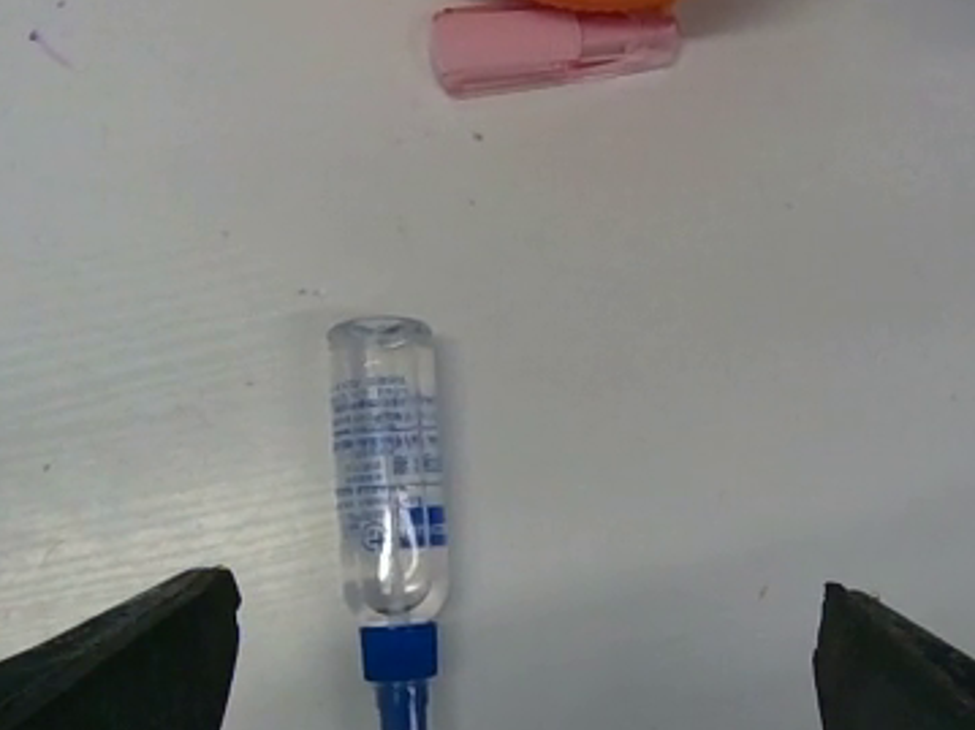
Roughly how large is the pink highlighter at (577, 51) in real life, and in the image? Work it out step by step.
Physical span ≈ 8.4 cm
Edges: (433, 51), (677, 51)
Apparent span = 677 - 433 = 244 px
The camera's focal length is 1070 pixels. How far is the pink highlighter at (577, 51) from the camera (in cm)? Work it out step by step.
Depth = focal length × physical span / apparent span = 1070 × 8.4 / 244 = 36.8 cm
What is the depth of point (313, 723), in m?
0.32
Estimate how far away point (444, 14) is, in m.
0.35
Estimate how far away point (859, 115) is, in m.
0.38
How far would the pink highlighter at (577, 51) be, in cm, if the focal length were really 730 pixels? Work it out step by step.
Depth = focal length × physical span / apparent span = 730 × 8.4 / 244 = 25.1 cm
